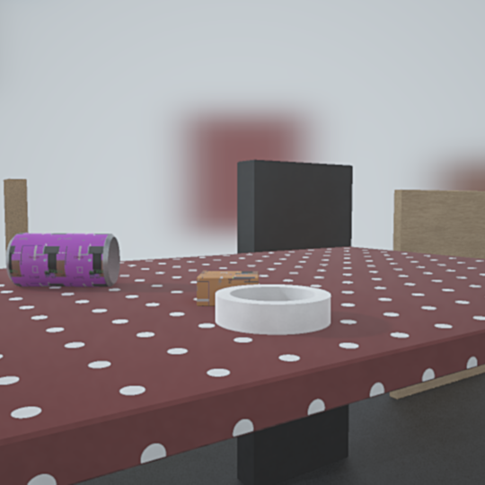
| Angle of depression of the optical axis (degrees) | 4 |
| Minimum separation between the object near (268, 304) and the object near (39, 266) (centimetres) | 19.4 |
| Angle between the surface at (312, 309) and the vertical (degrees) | 0 |
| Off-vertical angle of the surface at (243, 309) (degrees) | 0 |
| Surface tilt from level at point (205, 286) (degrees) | 90 |
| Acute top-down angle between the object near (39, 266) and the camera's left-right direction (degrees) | 1 |
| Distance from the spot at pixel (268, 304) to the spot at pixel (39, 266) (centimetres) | 33.0 |
